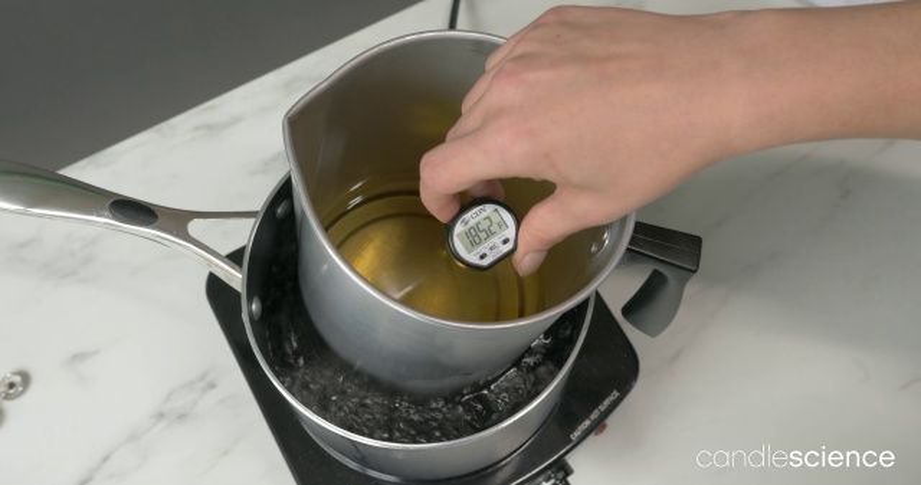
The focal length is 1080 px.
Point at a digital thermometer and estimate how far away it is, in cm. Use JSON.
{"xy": [482, 233], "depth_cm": 44.4}
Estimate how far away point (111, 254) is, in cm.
52.2
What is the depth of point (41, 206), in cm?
43.7
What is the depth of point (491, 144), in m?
0.385
